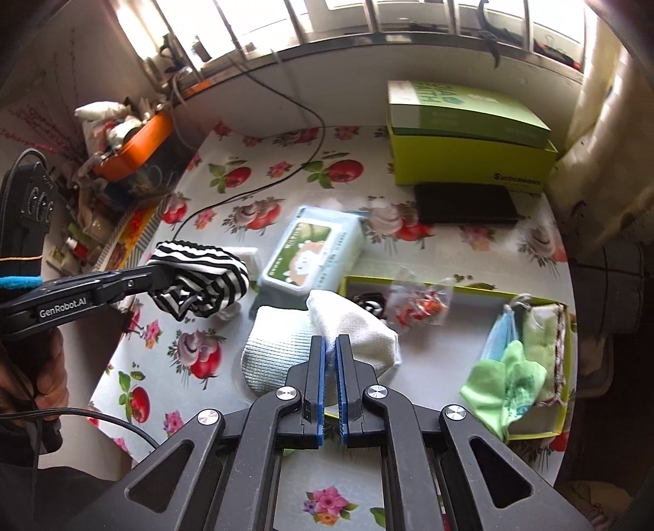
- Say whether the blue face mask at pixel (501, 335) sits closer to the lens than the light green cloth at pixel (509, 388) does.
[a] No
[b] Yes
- a
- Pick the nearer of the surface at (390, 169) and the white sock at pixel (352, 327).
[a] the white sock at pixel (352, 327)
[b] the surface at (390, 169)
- a
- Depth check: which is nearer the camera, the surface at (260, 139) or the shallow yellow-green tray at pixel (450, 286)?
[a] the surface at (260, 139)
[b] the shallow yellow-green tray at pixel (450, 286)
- b
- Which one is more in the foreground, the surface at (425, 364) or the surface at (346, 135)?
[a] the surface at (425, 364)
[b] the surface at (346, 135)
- a
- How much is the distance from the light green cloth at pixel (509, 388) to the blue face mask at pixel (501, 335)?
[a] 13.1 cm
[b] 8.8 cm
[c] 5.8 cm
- c
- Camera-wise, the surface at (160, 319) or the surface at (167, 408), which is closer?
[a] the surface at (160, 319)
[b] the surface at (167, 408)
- b
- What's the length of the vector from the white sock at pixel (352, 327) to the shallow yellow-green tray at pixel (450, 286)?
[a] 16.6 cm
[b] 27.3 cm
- a
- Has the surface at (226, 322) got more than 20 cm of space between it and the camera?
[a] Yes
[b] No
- a
